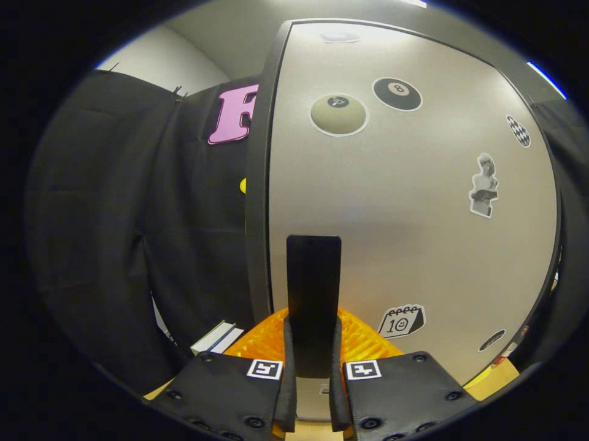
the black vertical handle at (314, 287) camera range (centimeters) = 10.1
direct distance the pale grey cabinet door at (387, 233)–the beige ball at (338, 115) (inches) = 4.2
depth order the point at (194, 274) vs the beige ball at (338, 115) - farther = point at (194, 274)
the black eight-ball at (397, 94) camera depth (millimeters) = 118
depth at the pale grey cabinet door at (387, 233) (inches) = 5.0
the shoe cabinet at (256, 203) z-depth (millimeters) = 143
